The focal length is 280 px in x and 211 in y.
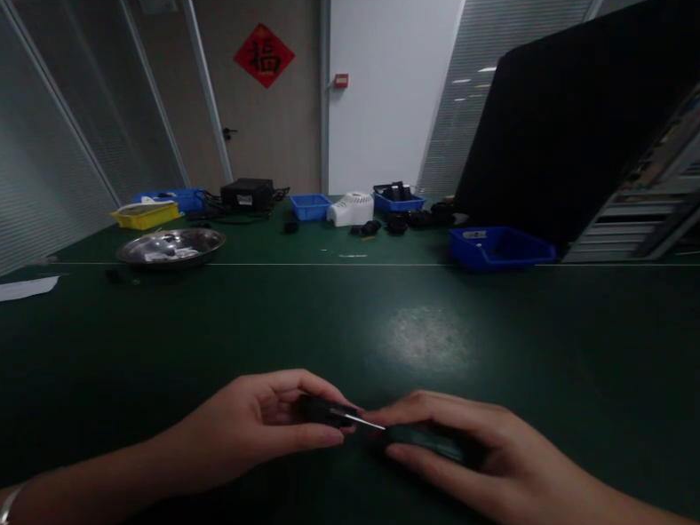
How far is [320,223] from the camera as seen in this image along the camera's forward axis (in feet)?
2.428

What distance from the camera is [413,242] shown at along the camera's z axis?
666 mm

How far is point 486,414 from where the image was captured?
0.174m

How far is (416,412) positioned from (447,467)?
0.125ft

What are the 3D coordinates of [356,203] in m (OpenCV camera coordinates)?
(0.013, -0.195, 0.712)

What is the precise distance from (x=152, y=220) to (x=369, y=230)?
0.586 m

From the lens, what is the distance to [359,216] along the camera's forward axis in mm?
713

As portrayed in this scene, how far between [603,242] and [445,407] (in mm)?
543

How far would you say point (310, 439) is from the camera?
0.169 meters

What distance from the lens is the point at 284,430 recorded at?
16.8 cm

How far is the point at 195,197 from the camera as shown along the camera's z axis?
83.2cm

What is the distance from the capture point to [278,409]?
207 millimetres

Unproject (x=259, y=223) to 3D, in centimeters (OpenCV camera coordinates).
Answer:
(-25.1, -14.6, 74.0)

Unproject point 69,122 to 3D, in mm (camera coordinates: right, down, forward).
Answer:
(-1774, -1194, 1536)

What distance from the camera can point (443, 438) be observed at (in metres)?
0.188

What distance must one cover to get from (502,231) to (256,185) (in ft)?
2.167

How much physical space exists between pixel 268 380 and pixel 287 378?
1.5 cm
